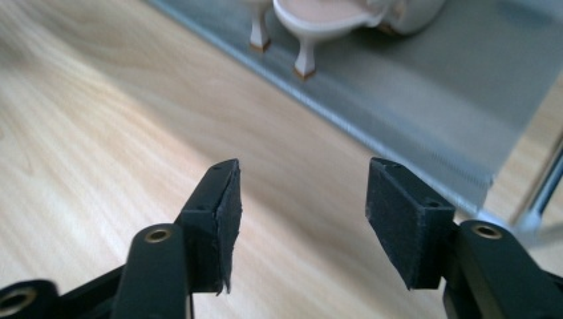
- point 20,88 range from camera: 10.3 in
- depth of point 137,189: 8.6 in
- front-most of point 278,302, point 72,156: point 278,302
